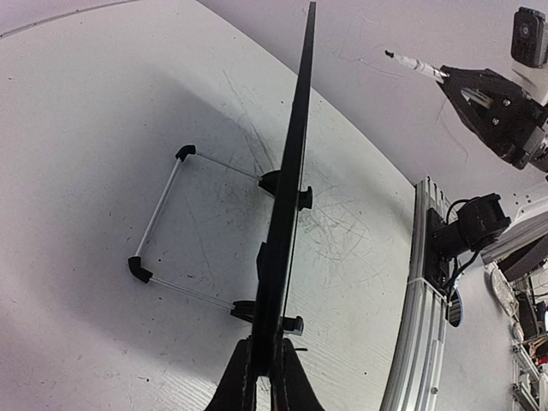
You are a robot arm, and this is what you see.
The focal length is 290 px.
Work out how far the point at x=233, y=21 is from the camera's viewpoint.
58.7 centimetres
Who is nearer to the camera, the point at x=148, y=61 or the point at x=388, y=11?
The point at x=148, y=61
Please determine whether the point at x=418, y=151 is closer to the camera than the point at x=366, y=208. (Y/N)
N
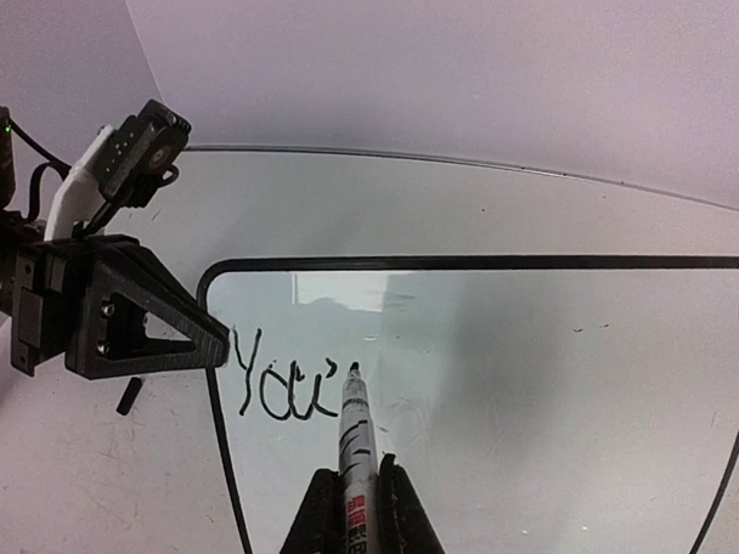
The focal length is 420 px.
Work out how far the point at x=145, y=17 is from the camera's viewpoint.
61.7 centimetres
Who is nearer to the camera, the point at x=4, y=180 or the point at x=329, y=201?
The point at x=4, y=180
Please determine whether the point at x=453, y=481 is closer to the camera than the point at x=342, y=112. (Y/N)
Y
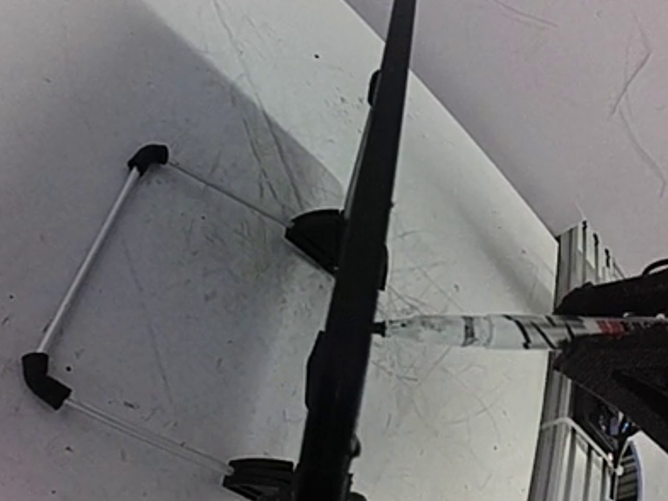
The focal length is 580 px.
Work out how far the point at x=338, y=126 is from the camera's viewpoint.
45.6 centimetres
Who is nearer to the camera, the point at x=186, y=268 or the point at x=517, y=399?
The point at x=186, y=268
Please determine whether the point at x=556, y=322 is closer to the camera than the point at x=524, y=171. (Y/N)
Y
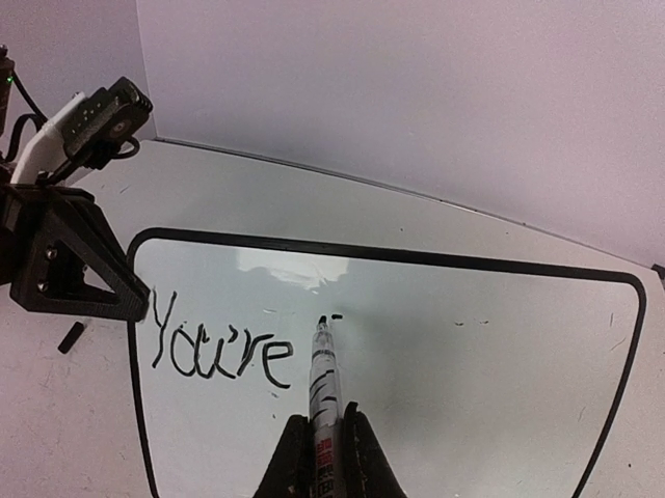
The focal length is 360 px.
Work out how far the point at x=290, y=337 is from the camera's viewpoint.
16.8 centimetres
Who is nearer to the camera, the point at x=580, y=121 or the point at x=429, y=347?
The point at x=429, y=347
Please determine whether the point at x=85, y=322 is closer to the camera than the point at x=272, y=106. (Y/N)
Y
